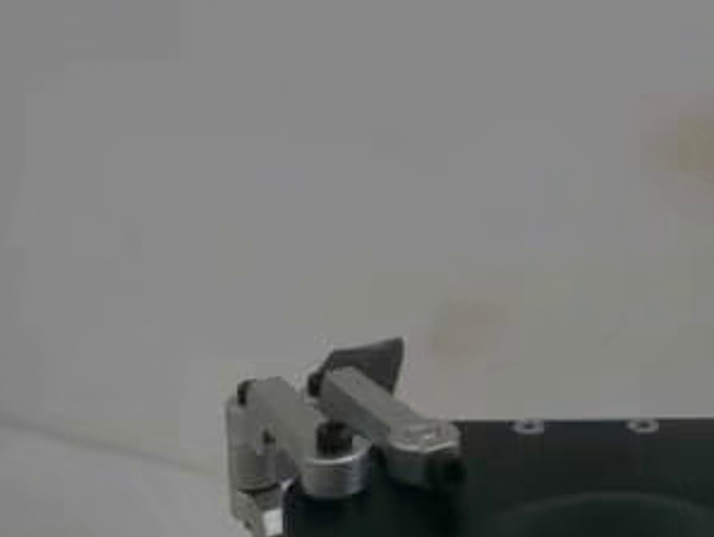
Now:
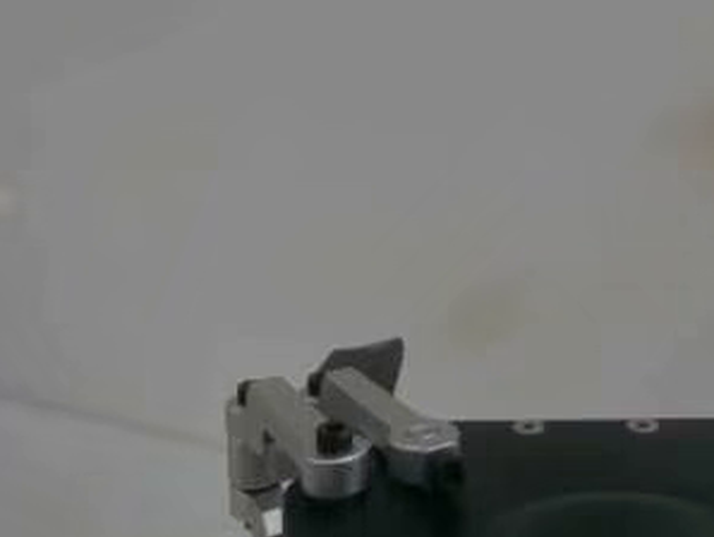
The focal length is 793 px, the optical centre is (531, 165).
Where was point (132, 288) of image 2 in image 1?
[103, 302]
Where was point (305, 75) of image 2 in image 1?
[281, 86]
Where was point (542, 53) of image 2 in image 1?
[522, 67]
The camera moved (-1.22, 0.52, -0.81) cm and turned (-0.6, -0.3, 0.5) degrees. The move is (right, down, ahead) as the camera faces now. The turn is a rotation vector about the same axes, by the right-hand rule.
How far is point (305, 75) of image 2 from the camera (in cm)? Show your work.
In image 1: (281, 86)
Lens distortion: small
Corrected for the turn = (281, 86) rotated by (0.6, 0.3, -0.5) degrees = (285, 80)
Disparity in x = 285 - 305 = -20 px
Pixels from centre = 285 - 531 = -246 px
Depth = (focal length × move right - pixels from centre × move ahead) / disparity = (793 × (-1.22) - (-246) × (-0.81)) / (-20) = (-967.46 - 199.26) / (-20) = -1166.72 / (-20) = 58.3 cm
